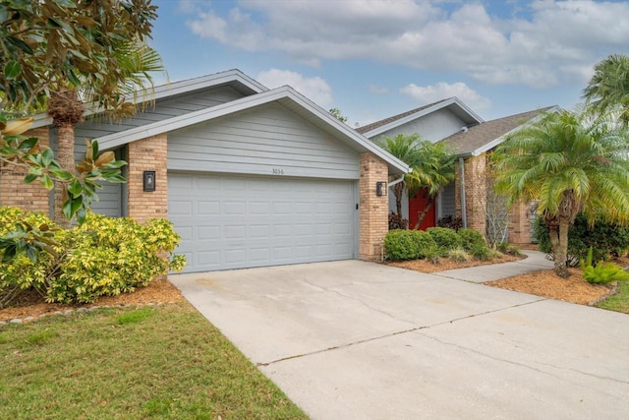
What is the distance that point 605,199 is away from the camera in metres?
6.71

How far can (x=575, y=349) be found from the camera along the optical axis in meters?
4.10

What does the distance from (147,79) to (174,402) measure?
5739mm

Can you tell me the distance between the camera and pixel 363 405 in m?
2.91

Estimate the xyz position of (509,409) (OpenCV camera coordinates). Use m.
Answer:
(1.51, 1.54, 2.86)

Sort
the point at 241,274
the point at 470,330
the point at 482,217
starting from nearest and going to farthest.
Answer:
1. the point at 470,330
2. the point at 241,274
3. the point at 482,217

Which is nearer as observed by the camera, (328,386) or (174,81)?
(328,386)

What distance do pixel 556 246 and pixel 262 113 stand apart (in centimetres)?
713

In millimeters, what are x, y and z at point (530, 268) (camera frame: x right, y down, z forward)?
(5453, 1466, 9344)

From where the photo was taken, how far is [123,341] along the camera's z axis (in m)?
4.05

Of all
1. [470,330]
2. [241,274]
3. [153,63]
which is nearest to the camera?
[470,330]

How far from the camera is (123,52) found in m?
5.98

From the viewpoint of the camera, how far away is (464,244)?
35.4 feet

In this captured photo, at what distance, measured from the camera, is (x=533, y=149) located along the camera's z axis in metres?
7.41

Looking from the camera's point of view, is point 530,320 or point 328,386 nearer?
point 328,386

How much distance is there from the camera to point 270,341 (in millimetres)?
4219

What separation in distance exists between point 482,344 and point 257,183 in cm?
622

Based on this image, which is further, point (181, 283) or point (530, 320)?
point (181, 283)

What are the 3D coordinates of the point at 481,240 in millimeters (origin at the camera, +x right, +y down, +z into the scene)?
(4968, 909, 11023)

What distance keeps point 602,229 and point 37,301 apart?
1122 cm

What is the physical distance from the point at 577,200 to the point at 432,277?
10.2 feet

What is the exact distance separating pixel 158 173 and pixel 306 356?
5250 mm

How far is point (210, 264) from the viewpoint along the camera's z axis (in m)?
8.41
